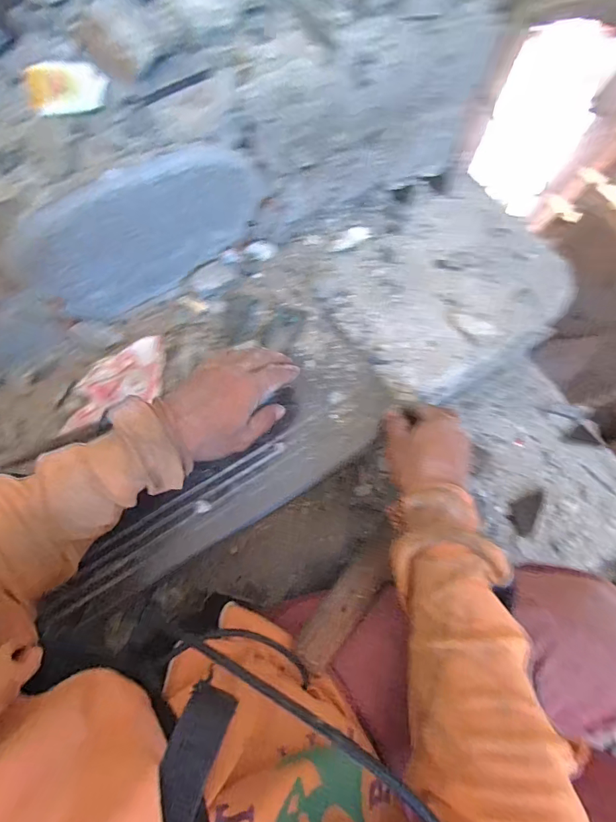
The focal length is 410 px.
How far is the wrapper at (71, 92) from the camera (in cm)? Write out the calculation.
Opposite edges: (25, 88), (109, 83)
Physical size: about 7.2 cm
Size in pixels = sqrt((109 - 25)^2 + (88 - 83)^2) = 84 px
Depth = focal length * physical size / size in pixels = 410 * 7.2 / 84 = 35.1 cm
